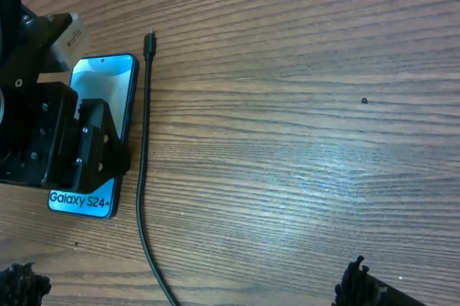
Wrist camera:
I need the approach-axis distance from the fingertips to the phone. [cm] 23.7
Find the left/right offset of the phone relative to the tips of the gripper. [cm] left 8.6
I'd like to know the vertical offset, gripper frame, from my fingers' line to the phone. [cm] up 3.0
